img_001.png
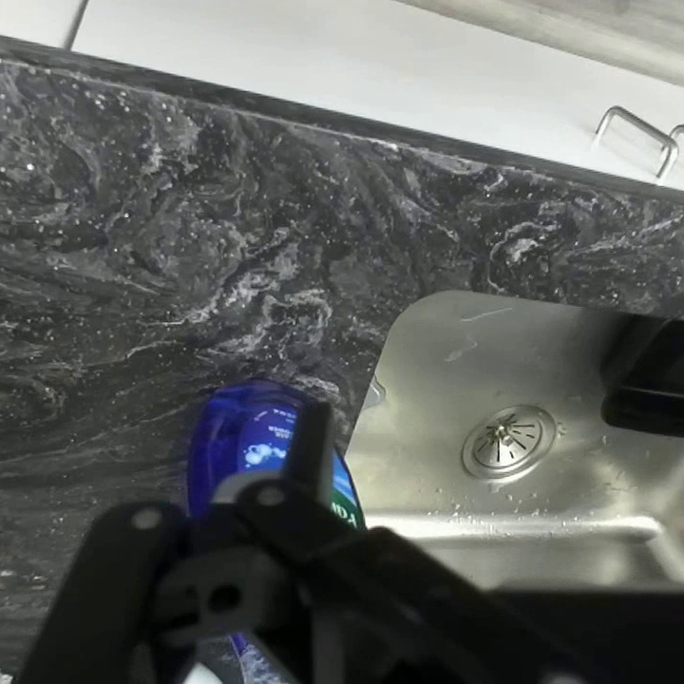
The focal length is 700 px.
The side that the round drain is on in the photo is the right.
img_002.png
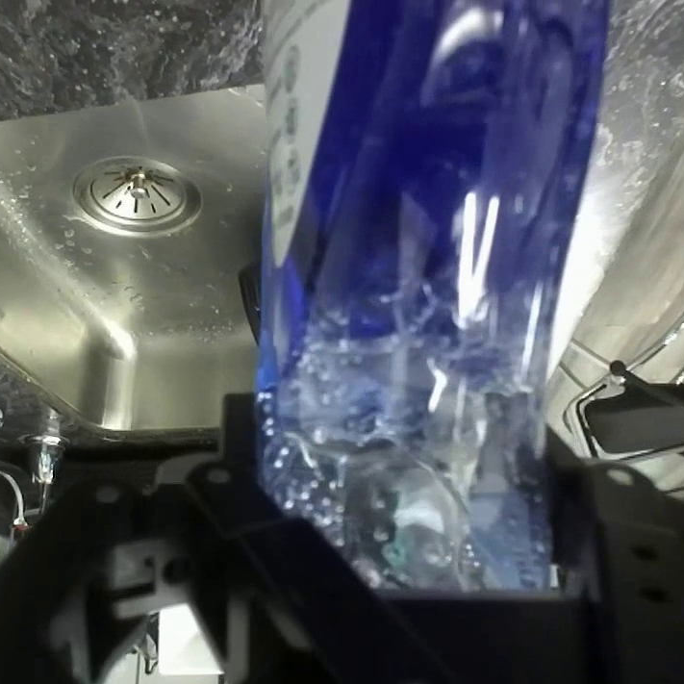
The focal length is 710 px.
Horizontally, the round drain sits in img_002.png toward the left.
